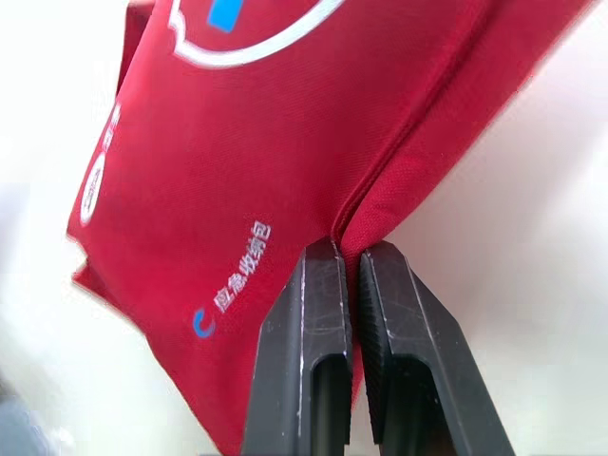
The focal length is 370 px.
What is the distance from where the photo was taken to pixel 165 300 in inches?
5.50

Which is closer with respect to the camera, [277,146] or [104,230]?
[277,146]

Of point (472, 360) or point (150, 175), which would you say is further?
point (150, 175)

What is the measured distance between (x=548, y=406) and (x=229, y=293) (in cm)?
10.4

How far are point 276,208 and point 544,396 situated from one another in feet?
0.321

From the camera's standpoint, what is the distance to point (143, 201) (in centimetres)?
14.2

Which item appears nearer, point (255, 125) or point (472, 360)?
point (472, 360)

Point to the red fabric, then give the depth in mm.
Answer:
(238, 142), 112 mm

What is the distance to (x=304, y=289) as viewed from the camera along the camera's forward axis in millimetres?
70

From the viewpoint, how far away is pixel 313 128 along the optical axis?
3.69 inches

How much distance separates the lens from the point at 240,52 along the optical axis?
10.9cm

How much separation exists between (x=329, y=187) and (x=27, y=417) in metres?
0.266

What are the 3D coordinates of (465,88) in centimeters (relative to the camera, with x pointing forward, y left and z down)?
(7.1, -3.1, -2.7)

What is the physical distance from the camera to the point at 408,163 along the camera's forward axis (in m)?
0.077

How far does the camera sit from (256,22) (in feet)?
0.343

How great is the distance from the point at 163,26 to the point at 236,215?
0.251 ft

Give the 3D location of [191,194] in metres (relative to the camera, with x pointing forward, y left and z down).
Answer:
(0.127, 0.040, -0.011)

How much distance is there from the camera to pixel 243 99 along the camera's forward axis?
0.110 metres
